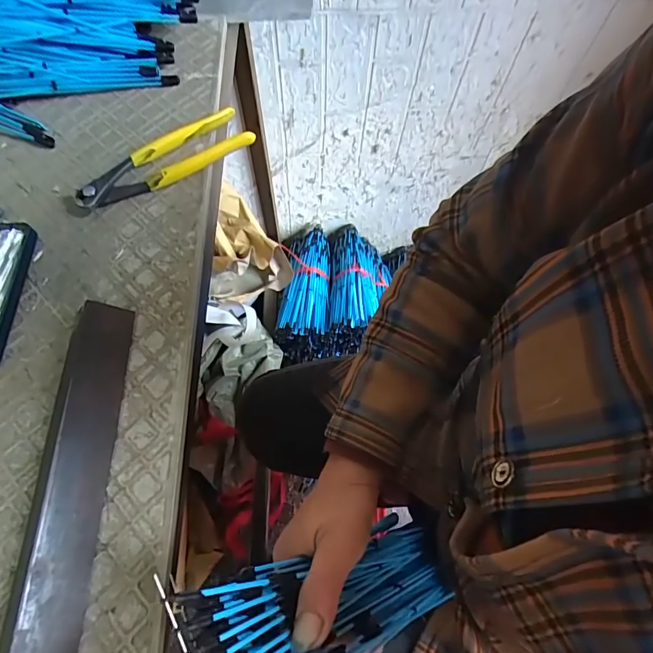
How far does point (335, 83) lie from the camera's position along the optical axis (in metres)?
0.75

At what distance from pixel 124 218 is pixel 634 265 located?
1.191 ft

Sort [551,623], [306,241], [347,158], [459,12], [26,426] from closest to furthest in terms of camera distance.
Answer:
[551,623] < [26,426] < [459,12] < [347,158] < [306,241]

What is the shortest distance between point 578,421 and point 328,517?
15.3 centimetres

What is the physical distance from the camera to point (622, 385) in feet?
0.58

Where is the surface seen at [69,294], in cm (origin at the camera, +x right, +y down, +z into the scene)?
(-21.0, -2.6, 33.4)

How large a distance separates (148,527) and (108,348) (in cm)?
13.0

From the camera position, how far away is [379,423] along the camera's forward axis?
30.0 cm

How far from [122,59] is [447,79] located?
534mm

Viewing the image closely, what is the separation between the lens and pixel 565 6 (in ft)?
2.09

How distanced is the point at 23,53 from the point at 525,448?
0.53m

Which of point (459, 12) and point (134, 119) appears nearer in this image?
point (134, 119)

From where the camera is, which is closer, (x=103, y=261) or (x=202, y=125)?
(x=103, y=261)

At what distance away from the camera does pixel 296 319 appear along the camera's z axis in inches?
37.41

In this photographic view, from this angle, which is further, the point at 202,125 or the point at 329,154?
the point at 329,154

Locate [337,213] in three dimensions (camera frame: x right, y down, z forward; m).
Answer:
(0.026, -0.277, 1.061)

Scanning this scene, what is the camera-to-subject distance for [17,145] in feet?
1.31

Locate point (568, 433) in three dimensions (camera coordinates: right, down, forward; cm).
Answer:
(10.8, 4.9, 19.3)

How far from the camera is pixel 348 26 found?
659 millimetres

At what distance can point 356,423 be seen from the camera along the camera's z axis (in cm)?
29.9

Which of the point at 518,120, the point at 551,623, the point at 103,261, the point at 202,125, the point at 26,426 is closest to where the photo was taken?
the point at 551,623

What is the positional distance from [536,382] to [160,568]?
9.58 inches

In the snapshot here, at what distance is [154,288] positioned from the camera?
337 mm
